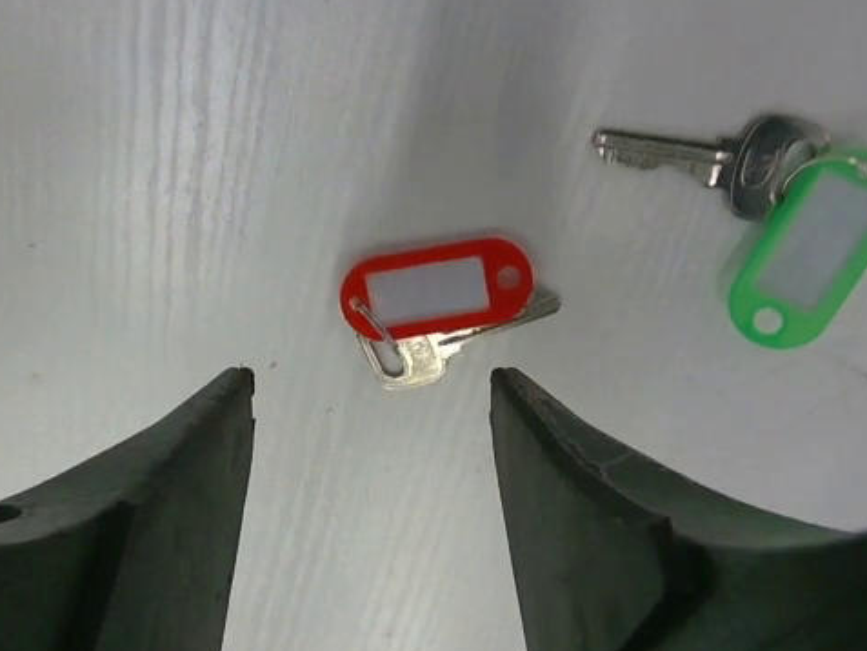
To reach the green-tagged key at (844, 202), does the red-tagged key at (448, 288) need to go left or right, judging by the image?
Right.
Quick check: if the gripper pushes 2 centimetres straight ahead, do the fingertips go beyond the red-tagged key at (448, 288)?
No.
